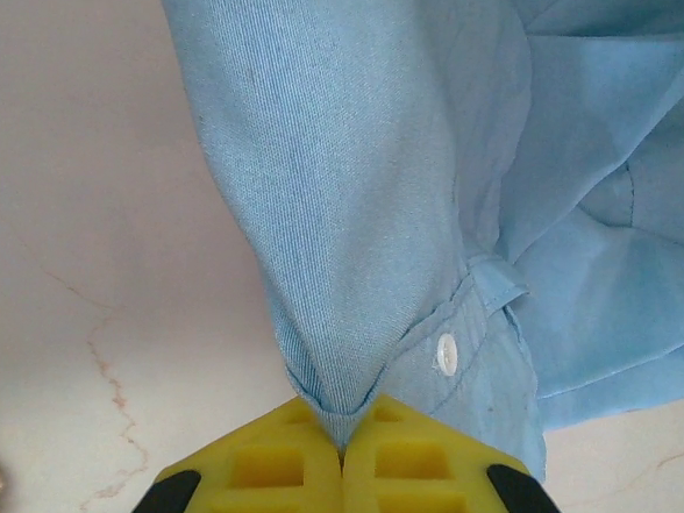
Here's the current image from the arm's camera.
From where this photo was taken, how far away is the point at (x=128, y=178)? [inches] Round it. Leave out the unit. 10
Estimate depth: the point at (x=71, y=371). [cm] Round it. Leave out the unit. 27
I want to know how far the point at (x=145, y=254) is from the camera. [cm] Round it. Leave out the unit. 26
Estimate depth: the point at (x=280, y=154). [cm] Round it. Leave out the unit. 7
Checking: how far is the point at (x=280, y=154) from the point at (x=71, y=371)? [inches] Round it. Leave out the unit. 10
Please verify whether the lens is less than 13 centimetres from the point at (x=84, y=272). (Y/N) N
